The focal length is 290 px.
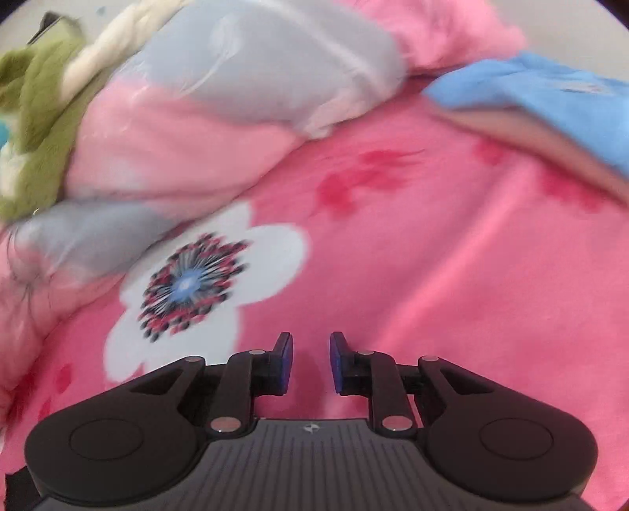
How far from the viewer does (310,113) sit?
0.31m

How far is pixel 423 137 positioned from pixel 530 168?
0.13 metres

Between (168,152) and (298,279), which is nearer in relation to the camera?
(298,279)

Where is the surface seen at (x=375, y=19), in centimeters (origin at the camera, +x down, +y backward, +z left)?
(-33.2, -27.9, -8.4)

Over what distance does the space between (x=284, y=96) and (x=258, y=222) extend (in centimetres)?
14.4

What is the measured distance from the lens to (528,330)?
0.12 meters

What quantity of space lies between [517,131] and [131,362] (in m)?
0.42

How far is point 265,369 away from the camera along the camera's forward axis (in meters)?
0.09

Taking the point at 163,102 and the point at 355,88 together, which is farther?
the point at 355,88

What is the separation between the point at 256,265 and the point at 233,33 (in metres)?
0.25

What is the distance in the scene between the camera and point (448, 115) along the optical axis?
0.935ft

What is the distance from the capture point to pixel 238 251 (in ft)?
0.88

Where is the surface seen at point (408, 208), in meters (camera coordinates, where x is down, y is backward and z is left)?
(-0.048, -0.224, -0.077)

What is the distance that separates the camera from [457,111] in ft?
0.88

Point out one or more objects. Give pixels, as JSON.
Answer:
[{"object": "light blue garment", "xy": [550, 102]}]

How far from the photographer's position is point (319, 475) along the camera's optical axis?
0.138 ft

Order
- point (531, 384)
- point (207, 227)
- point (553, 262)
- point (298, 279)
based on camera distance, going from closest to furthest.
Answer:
1. point (531, 384)
2. point (553, 262)
3. point (298, 279)
4. point (207, 227)

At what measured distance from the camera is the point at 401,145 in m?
0.30
